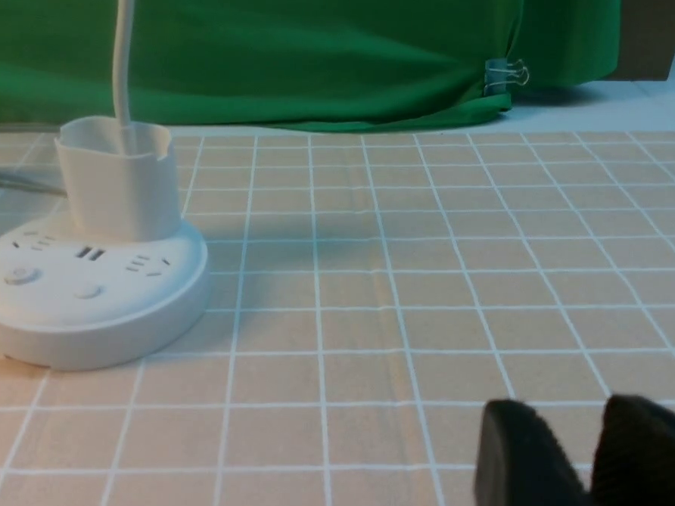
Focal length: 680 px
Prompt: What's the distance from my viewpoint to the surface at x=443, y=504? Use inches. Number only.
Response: 11.6

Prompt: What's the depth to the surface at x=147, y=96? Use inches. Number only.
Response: 24.4

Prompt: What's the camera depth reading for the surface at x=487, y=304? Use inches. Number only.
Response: 16.3

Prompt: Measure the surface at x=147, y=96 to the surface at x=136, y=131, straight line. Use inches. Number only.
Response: 9.2

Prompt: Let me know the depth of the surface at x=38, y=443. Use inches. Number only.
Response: 12.2

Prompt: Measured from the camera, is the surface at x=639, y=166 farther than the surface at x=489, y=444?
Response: yes

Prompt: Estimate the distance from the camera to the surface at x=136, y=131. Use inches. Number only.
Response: 15.9

